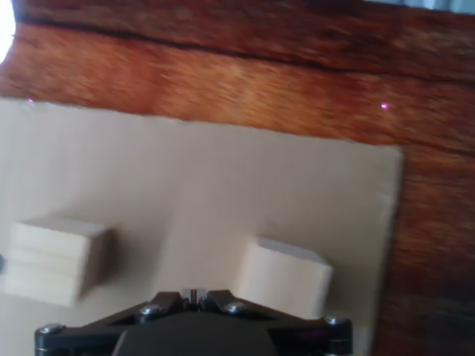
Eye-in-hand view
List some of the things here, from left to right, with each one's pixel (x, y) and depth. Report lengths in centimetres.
1. wooden block: [51, 260]; 35.2 cm
2. wooden block: [275, 275]; 33.8 cm

